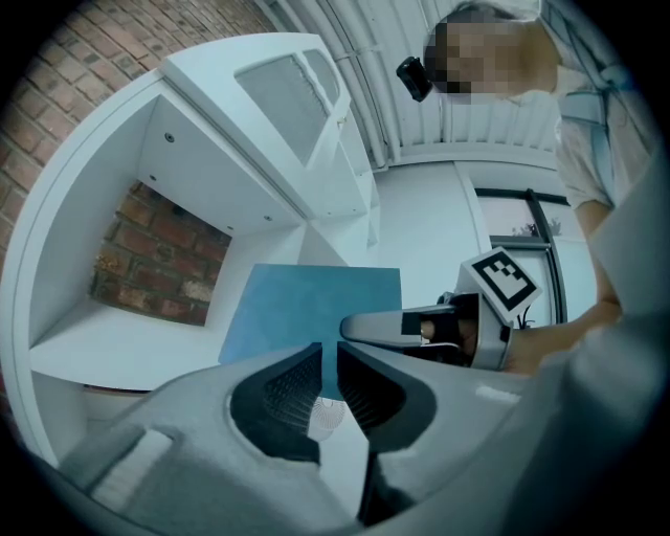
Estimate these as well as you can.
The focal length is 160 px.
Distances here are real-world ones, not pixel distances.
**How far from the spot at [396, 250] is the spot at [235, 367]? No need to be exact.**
127 cm

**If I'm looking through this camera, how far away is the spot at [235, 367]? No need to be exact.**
6 cm

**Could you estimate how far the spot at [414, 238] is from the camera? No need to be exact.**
118 cm

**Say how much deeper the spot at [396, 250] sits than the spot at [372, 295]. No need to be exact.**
103 cm

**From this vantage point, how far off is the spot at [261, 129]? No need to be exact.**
15 cm

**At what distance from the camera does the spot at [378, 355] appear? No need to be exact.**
8 cm

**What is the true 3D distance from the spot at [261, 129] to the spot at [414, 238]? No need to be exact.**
126 cm

